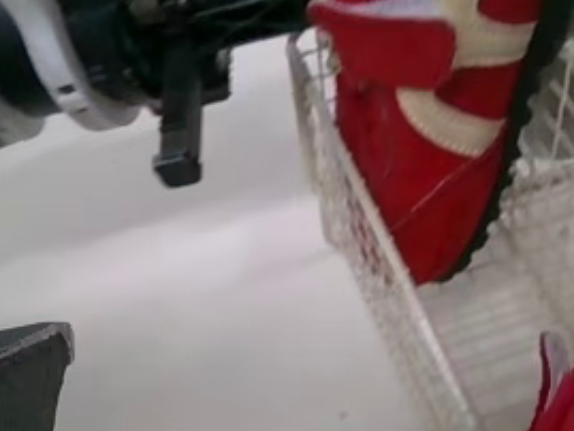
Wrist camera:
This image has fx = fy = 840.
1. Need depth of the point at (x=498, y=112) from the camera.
about 24.0 cm
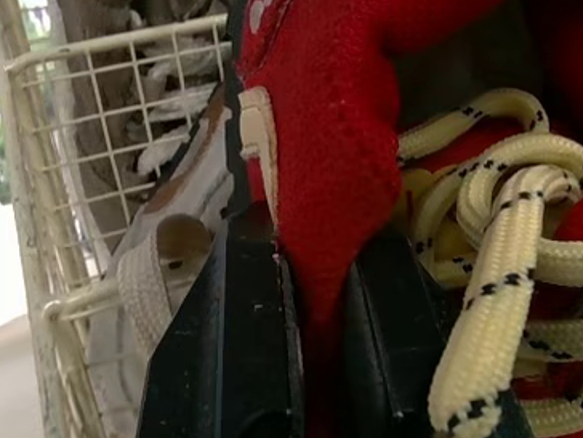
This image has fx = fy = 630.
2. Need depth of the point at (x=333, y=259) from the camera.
about 7.2 cm
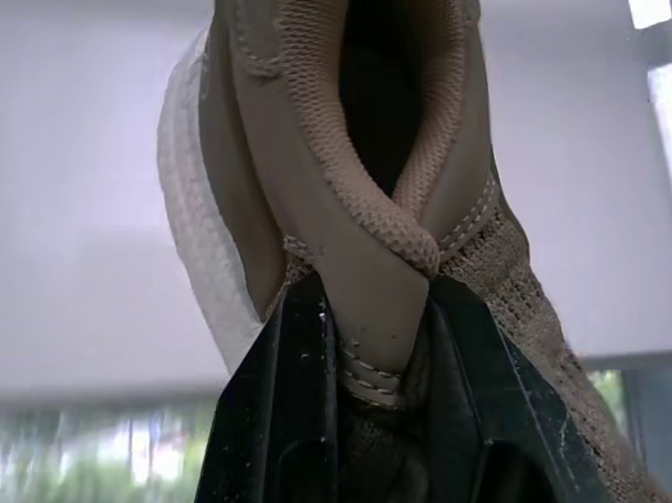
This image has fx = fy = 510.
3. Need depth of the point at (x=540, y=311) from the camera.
about 11.5 cm
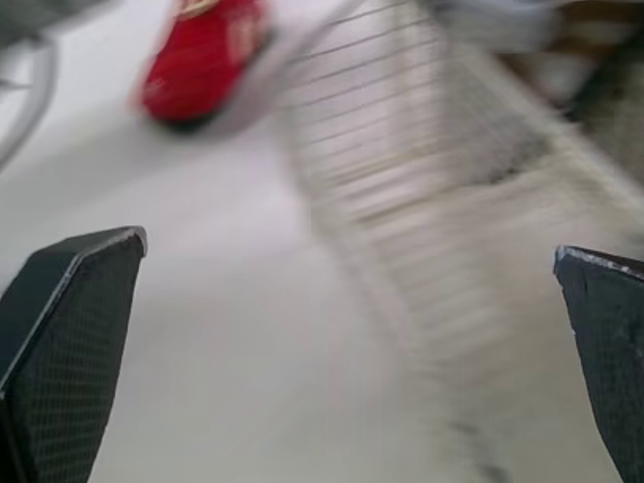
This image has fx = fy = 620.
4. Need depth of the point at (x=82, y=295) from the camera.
about 7.5 cm
